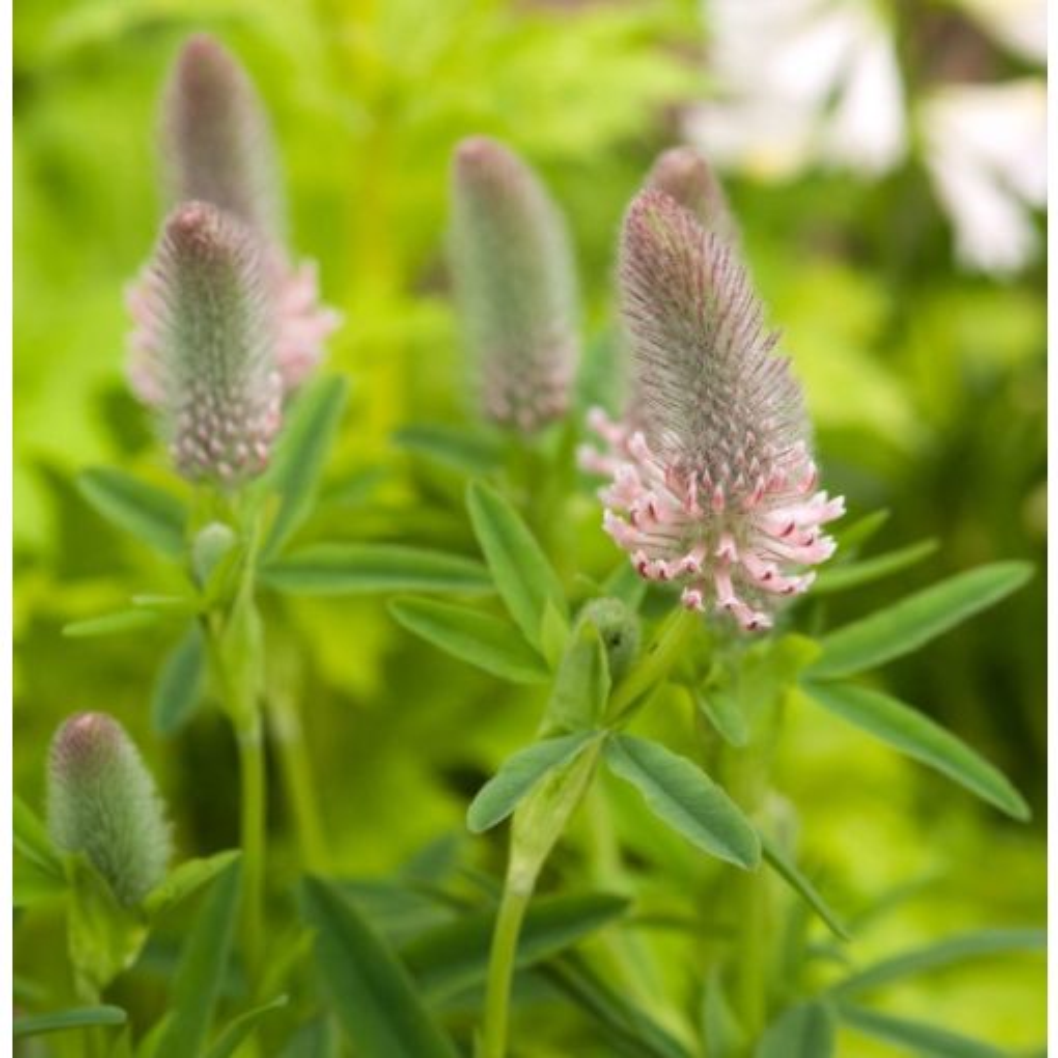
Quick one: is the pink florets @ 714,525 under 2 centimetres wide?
No
